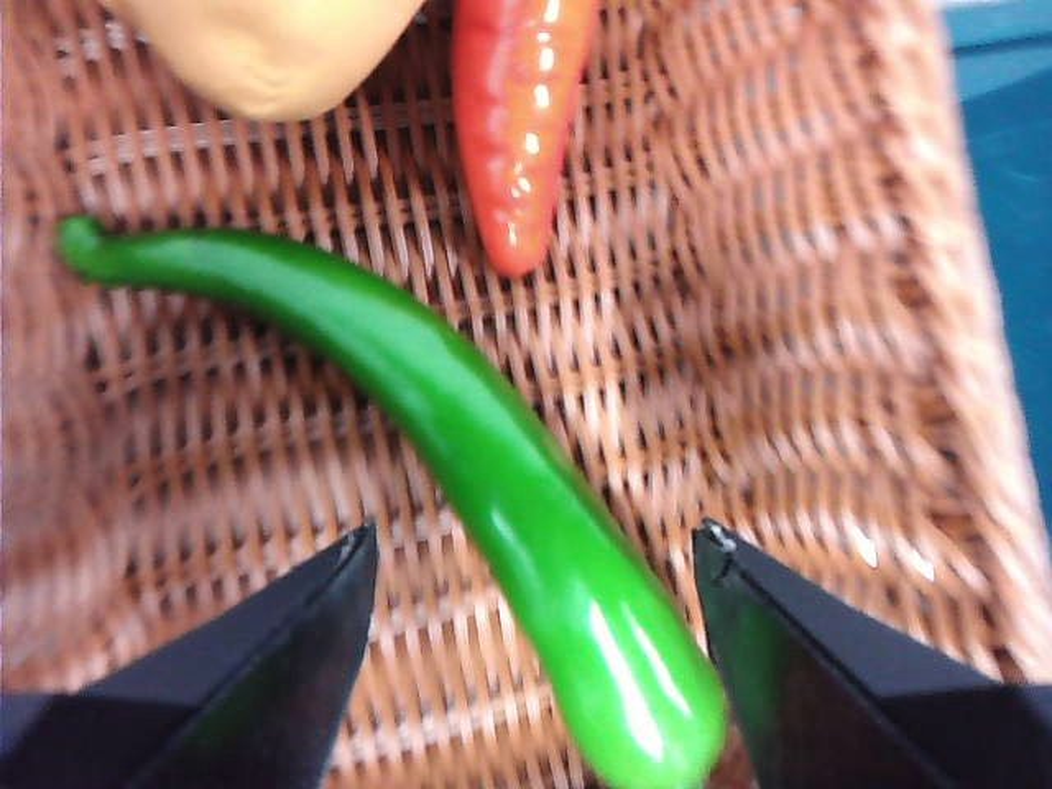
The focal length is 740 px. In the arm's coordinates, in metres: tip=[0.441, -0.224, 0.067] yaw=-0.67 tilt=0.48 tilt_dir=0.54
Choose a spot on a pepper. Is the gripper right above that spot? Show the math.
Pepper: at (479, 477)
Spot straight below the gripper: (531, 541)
Gap right in the image ≈ -0.010 m
Gap up in the image ≈ 0.013 m
Image right, in the arm's axes = (cos(yaw), sin(yaw)) = (cos(-0.67), sin(-0.67)) = (0.784, -0.621)
Image up, in the arm's axes = (-sin(yaw), cos(yaw)) = (0.621, 0.784)
Move = gap right × image right + gap up × image up = -0.010 × (0.784, -0.621) + 0.013 × (0.621, 0.784) = (0.000, 0.016) m
Goal = tip + move = (0.441, -0.224) + (0.000, 0.016) = (0.441, -0.208) m
Length of the move = √(0.000² + 0.016²) = 0.016 m
Lined up (within 0.02 m)? 0.016 < 0.02, so yes
